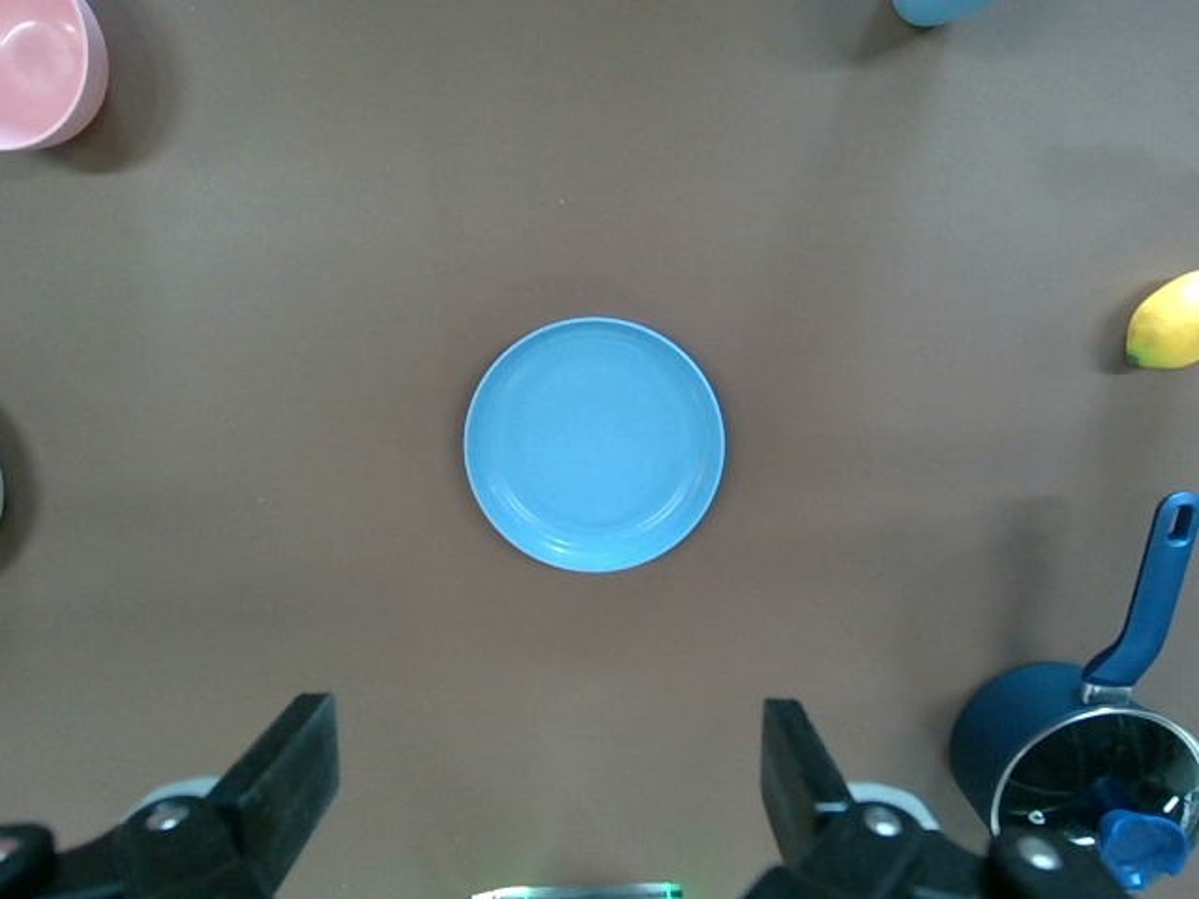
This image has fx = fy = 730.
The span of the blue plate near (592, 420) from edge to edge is 20.1cm.
